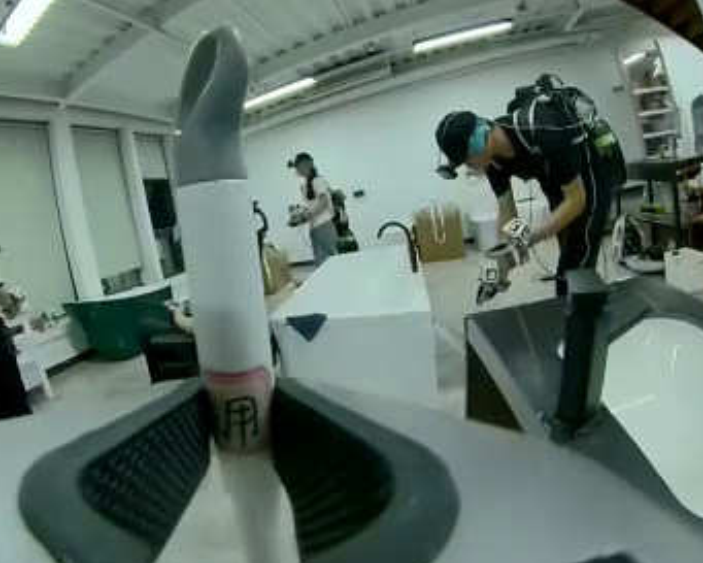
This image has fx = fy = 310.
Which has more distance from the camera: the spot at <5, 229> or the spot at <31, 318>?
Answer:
In terms of distance to the camera, between the spot at <31, 318> and the spot at <5, 229> the larger belongs to the spot at <31, 318>.
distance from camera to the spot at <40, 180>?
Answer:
In camera coordinates, the spot at <40, 180> has a depth of 1.95 meters.
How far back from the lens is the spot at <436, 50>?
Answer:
Looking through the camera, the spot at <436, 50> is about 3.73 meters away.
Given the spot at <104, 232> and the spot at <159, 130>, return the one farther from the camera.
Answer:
Given the spot at <104, 232> and the spot at <159, 130>, the farther one from the lens is the spot at <159, 130>.
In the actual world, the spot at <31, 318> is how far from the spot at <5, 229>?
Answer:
The vector from the spot at <31, 318> to the spot at <5, 229> has a length of 0.90 meters.
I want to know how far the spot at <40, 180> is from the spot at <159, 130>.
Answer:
The spot at <40, 180> and the spot at <159, 130> are 1.81 meters apart.
